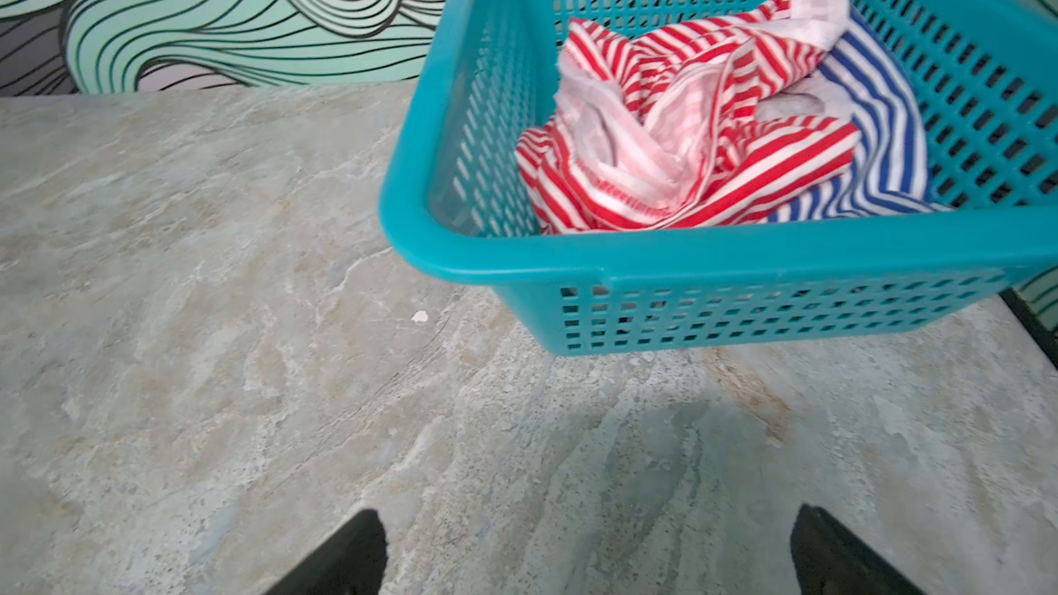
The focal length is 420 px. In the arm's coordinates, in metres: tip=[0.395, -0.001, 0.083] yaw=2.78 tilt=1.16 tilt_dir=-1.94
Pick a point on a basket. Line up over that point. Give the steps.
Basket: pixel (746, 255)
Where the gripper would land: (579, 582)
Gap right in the image ≈ 0.041 m
Gap up in the image ≈ 0.052 m
Image right, in the arm's axes = (cos(yaw), sin(yaw)) = (cos(2.78), sin(2.78)) = (-0.935, 0.354)
Image up, in the arm's axes = (-sin(yaw), cos(yaw)) = (-0.354, -0.935)
Move = gap right × image right + gap up × image up = 0.041 × (-0.935, 0.354) + 0.052 × (-0.354, -0.935) = (-0.057, -0.034) m
Goal = tip + move = (0.395, -0.001) + (-0.057, -0.034) = (0.338, -0.035) m
Distance to move = √((-0.057)² + (-0.034)²) = 0.066 m
Lined up already (within 0.02 m)? 0.066 ≥ 0.02, so no
